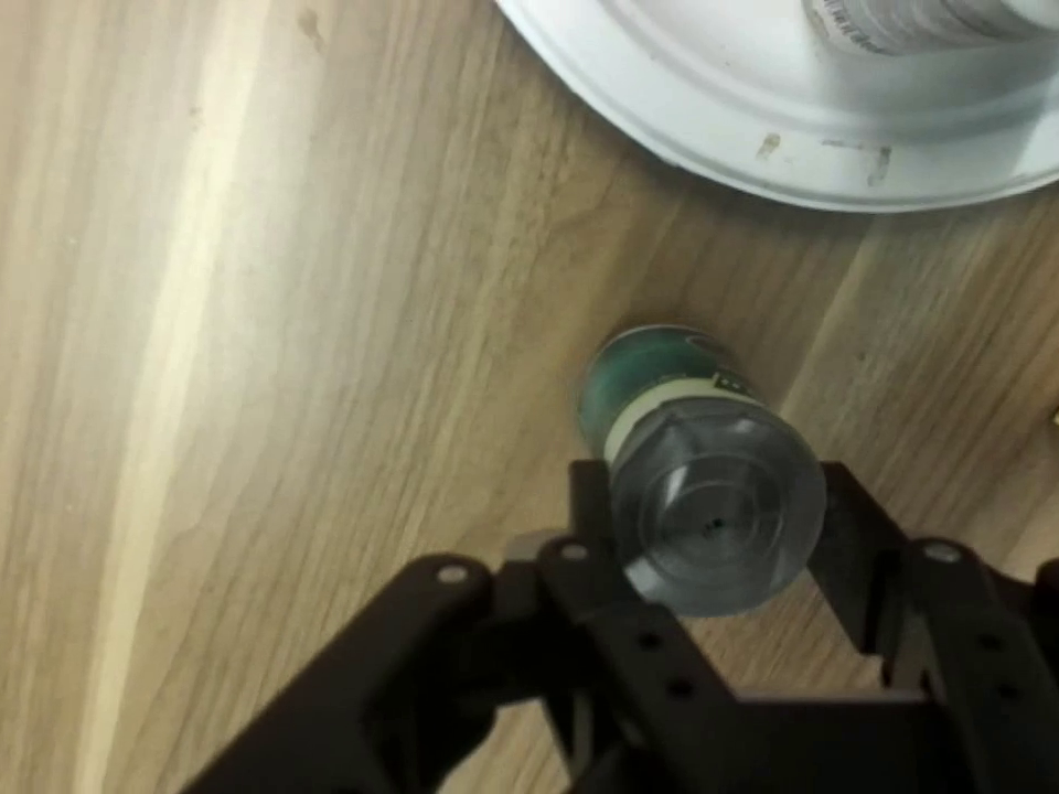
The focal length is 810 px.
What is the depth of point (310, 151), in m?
0.193
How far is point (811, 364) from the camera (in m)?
0.220
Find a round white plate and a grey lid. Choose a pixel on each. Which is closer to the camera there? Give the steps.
Round white plate: pixel (831, 130), depth: about 18.1 cm
Grey lid: pixel (718, 475), depth: about 14.9 cm
Comparison: 14.9 < 18.1
Answer: grey lid
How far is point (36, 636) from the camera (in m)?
0.239
